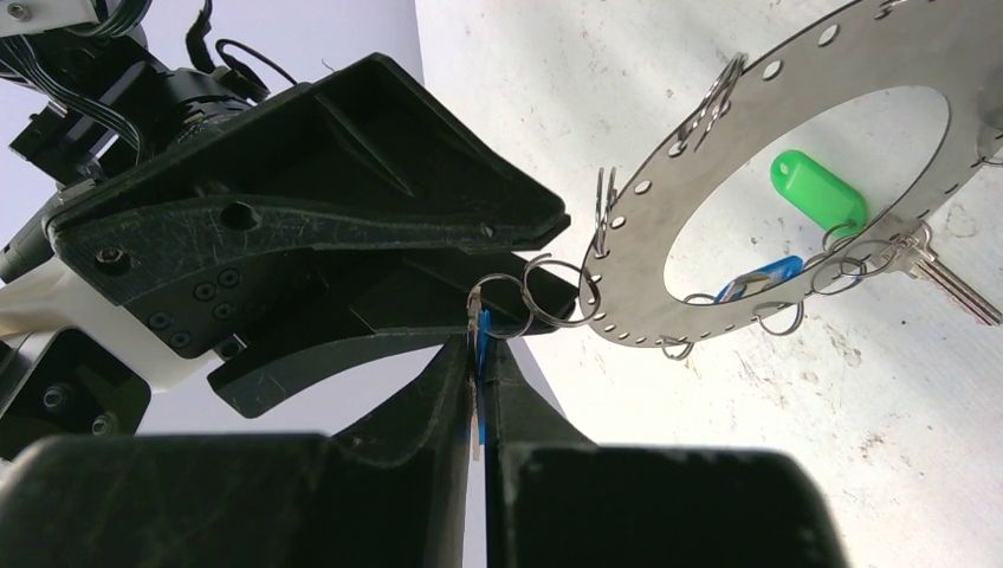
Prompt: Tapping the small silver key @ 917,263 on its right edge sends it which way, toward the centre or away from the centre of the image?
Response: toward the centre

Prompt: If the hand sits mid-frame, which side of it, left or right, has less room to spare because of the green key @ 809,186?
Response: right

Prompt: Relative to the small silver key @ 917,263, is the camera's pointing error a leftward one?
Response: yes

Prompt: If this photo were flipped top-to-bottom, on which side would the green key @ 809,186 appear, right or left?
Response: right

